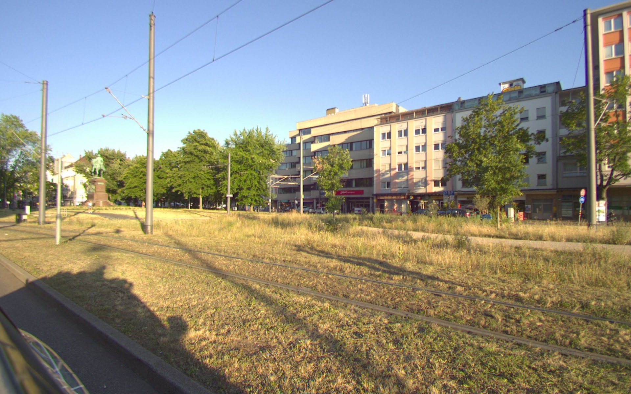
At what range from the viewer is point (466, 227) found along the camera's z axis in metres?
17.8

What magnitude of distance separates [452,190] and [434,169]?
1192 cm

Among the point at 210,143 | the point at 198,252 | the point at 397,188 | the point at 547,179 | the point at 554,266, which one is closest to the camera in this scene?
the point at 554,266

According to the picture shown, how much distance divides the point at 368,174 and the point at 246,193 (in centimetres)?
2548

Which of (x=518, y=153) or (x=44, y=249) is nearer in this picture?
(x=44, y=249)

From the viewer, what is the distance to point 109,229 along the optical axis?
21164mm

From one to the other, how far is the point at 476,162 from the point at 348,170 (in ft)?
88.0

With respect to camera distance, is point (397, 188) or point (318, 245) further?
point (397, 188)

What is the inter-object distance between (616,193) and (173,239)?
4915 cm

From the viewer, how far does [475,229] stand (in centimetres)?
1710

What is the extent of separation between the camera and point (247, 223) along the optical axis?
23.2m

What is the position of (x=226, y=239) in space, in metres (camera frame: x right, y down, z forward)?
(-3.71, 1.87, 14.46)

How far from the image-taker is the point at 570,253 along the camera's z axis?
388 inches

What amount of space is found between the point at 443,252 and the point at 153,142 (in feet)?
48.8

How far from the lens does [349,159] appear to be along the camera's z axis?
56.0 feet

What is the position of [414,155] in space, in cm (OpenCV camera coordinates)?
(1786, -668, 5612)

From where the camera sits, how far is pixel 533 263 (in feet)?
29.1

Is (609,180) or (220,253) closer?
(220,253)

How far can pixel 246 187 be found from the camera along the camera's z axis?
202 feet

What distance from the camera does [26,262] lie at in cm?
819

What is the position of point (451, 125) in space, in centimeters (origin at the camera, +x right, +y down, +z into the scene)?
(2236, -1095, 5225)

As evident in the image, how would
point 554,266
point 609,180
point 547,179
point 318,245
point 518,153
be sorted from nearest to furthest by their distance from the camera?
point 554,266, point 318,245, point 518,153, point 609,180, point 547,179

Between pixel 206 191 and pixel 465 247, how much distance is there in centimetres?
6280
